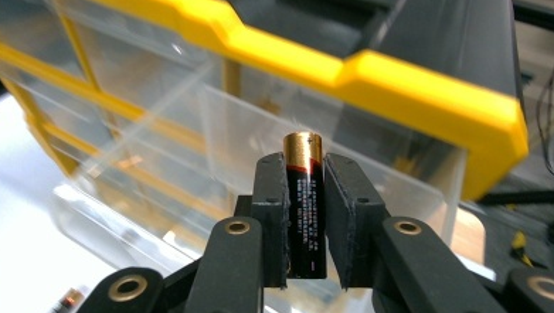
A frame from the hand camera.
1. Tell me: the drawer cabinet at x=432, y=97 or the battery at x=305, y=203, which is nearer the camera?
the battery
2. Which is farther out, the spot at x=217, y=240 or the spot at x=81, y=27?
the spot at x=81, y=27
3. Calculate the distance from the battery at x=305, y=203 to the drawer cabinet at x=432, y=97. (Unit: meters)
0.067 meters
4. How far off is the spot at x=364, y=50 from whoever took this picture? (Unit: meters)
0.133 meters
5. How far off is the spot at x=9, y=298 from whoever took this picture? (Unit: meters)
0.333 meters
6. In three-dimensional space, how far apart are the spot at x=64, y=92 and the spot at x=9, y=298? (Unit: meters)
0.248 meters
